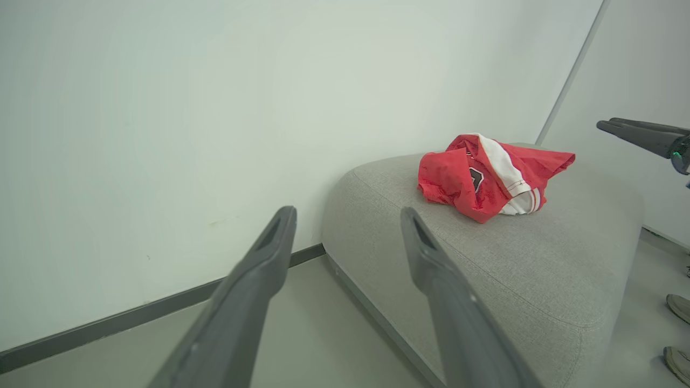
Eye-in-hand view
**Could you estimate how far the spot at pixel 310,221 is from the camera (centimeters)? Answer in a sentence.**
Seen from the camera, the spot at pixel 310,221 lies at a depth of 70.3 centimeters.

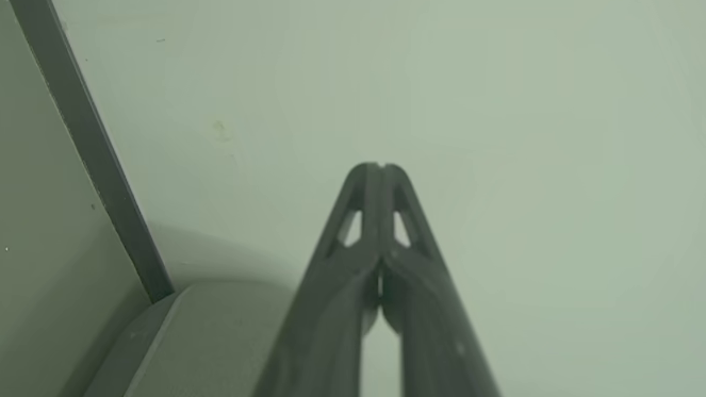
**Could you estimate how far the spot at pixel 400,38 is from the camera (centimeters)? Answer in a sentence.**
Seen from the camera, the spot at pixel 400,38 lies at a depth of 55.0 centimeters.

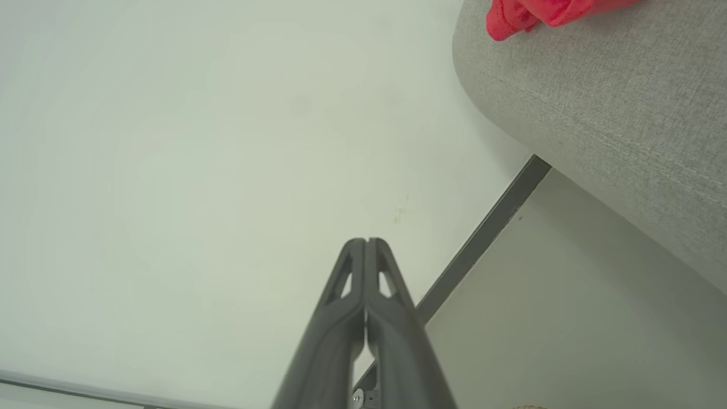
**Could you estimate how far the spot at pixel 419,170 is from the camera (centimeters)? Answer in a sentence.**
Seen from the camera, the spot at pixel 419,170 lies at a depth of 60.6 centimeters.

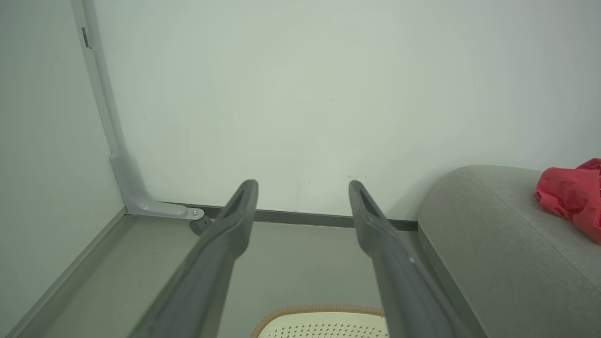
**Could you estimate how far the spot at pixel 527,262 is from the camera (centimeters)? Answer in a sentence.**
Seen from the camera, the spot at pixel 527,262 lies at a depth of 40.0 centimeters.

